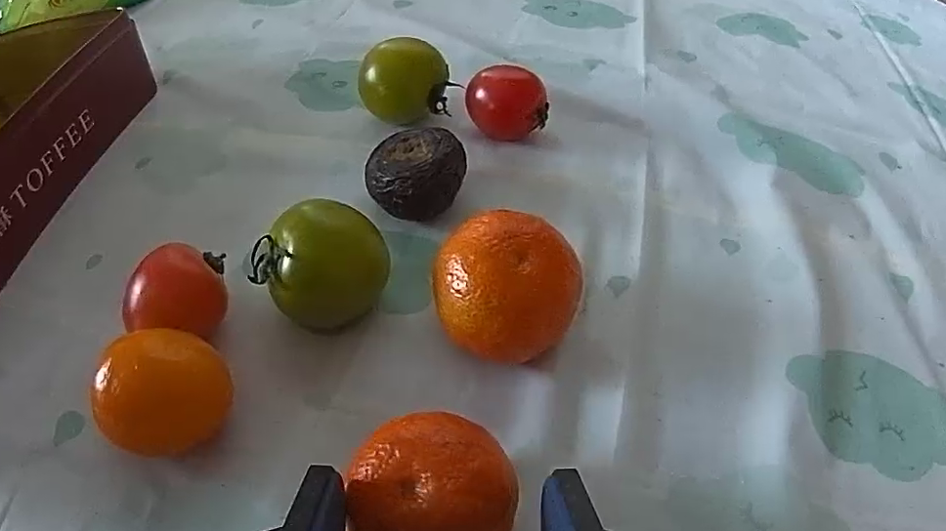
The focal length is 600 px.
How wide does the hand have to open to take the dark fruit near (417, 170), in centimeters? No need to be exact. Probably around 3 centimeters.
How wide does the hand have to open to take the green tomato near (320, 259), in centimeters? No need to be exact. Probably around 4 centimeters.
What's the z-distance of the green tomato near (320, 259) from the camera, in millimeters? 158 millimeters, roughly.
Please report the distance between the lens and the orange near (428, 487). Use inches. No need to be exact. I'd say 5 inches.
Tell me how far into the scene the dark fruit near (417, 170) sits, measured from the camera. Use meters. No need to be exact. Maybe 0.19 meters.
